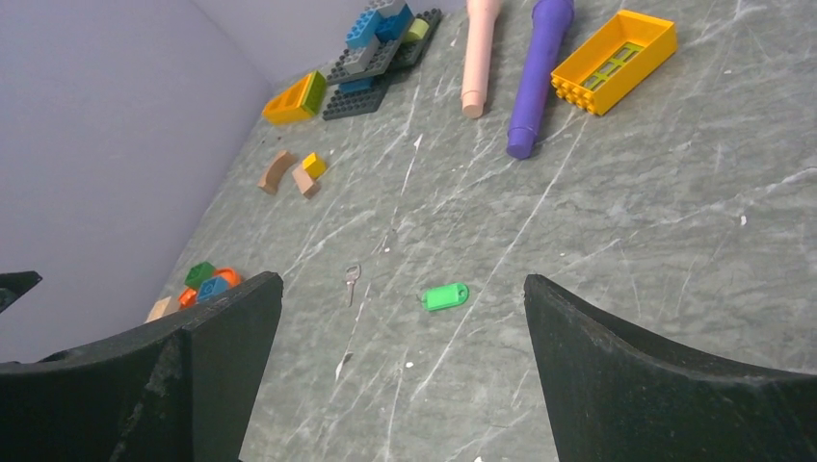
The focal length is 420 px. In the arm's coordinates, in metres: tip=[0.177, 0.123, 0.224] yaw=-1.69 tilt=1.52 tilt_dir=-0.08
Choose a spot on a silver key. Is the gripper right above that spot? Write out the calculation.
Silver key: at (353, 271)
Where the gripper would land: (576, 408)
Offset right in the picture: about -0.222 m
Offset up in the picture: about 0.181 m
Picture right, in the arm's axes = (cos(yaw), sin(yaw)) = (cos(-1.69), sin(-1.69)) = (-0.119, -0.993)
Picture up, in the arm's axes = (-sin(yaw), cos(yaw)) = (0.993, -0.119)
Move = offset right * picture right + offset up * picture up = -0.222 * (-0.119, -0.993) + 0.181 * (0.993, -0.119) = (0.206, 0.199) m
Target = tip + move = (0.177, 0.123) + (0.206, 0.199) = (0.383, 0.322) m
Distance to move = sqrt(0.206^2 + 0.199^2) = 0.286 m
Lined up (within 0.02 m)? 0.286 >= 0.02, so no
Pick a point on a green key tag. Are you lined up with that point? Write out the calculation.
Green key tag: at (443, 297)
Where the gripper would land: (576, 408)
Offset right in the picture: about -0.100 m
Offset up in the picture: about 0.113 m
Picture right, in the arm's axes = (cos(yaw), sin(yaw)) = (cos(-1.69), sin(-1.69)) = (-0.119, -0.993)
Picture up, in the arm's axes = (-sin(yaw), cos(yaw)) = (0.993, -0.119)
Move = offset right * picture right + offset up * picture up = -0.100 * (-0.119, -0.993) + 0.113 * (0.993, -0.119) = (0.124, 0.086) m
Target = tip + move = (0.177, 0.123) + (0.124, 0.086) = (0.301, 0.209) m
Distance to move = sqrt(0.124^2 + 0.086^2) = 0.151 m
Lined up (within 0.02 m)? 0.151 >= 0.02, so no
